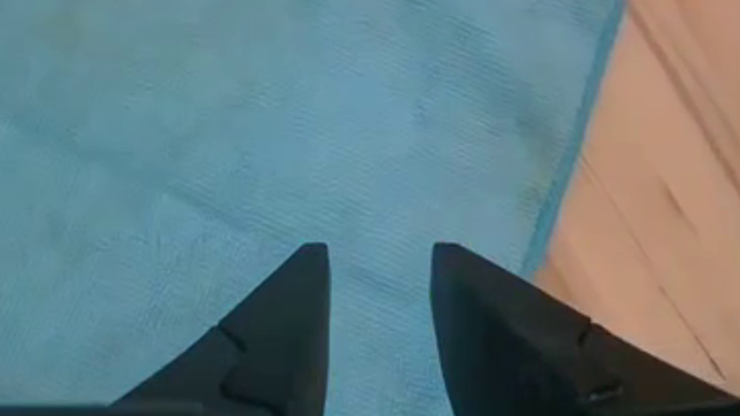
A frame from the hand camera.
Pixel column 300, row 206 appears at a camera distance of 0.203 m.
The camera sees pixel column 530, row 104 at a depth of 0.226 m.
Between pixel column 449, row 198 and pixel column 75, row 180, the object deeper in the scene is pixel column 449, row 198.
The photo places pixel column 344, row 172 at a depth of 0.207 m.
The camera sees pixel column 45, row 188 at a depth of 0.184 m.
